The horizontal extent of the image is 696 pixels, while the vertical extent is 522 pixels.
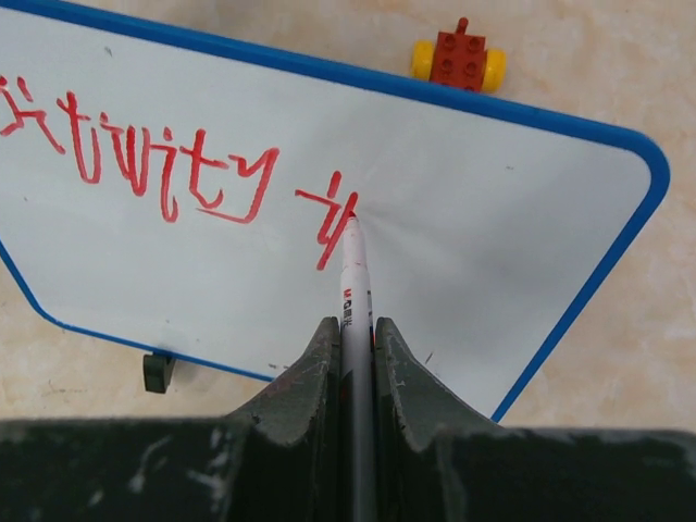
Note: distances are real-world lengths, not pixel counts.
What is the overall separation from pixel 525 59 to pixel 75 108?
289mm

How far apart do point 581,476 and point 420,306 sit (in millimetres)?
190

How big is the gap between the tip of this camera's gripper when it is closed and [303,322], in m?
0.104

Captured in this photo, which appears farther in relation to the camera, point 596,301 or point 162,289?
point 596,301

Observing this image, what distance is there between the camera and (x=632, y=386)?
1.043ft

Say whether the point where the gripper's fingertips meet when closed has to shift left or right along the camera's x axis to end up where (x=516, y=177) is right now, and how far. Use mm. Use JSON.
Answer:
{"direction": "right", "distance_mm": 54}

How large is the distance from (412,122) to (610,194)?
74mm

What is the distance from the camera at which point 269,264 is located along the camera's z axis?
0.224 metres

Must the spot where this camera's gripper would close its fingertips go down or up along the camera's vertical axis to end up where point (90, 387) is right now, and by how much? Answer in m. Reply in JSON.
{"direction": "down", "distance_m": 0.068}

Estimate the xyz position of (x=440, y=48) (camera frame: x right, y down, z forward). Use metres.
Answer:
(0.061, -0.140, 0.307)

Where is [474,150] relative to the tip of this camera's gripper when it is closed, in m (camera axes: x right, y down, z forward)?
(0.038, -0.059, 0.008)

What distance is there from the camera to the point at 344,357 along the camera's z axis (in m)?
0.111

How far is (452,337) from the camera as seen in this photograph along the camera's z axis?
23.1 centimetres

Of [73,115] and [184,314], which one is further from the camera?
[184,314]

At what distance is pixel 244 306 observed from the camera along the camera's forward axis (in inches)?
9.92

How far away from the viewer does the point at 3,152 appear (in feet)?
0.688

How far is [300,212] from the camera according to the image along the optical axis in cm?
19.6

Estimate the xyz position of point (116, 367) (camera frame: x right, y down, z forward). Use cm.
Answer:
(-16.3, 7.5, 34.0)

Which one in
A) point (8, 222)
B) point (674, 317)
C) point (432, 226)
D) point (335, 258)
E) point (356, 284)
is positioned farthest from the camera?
point (674, 317)

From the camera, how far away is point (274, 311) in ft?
0.816

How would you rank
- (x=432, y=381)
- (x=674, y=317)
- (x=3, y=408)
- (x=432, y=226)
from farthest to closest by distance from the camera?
1. (x=3, y=408)
2. (x=674, y=317)
3. (x=432, y=226)
4. (x=432, y=381)

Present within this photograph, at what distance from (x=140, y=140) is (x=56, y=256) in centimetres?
11.0

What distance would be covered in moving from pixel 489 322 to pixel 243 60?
15.1 cm

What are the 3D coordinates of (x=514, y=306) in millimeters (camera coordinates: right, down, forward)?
(75, 20, 207)

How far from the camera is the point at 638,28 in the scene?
0.328m

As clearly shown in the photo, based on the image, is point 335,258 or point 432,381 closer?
point 432,381

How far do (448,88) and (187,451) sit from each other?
0.139 meters
